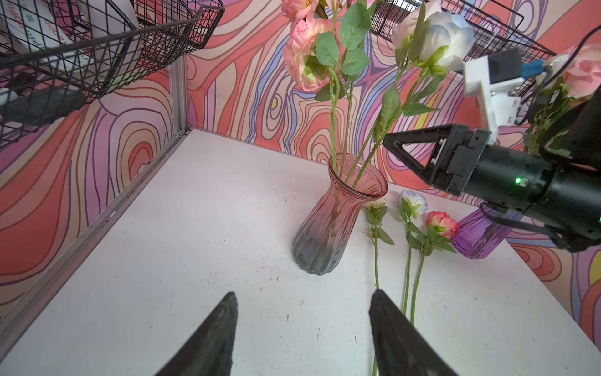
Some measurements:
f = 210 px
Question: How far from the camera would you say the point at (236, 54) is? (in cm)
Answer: 57.9

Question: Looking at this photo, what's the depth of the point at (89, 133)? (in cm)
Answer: 36.4

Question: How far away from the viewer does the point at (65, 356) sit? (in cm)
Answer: 25.1

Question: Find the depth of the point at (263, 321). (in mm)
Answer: 337

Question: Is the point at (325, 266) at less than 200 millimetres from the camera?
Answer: No

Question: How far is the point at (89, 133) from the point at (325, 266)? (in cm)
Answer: 47.2

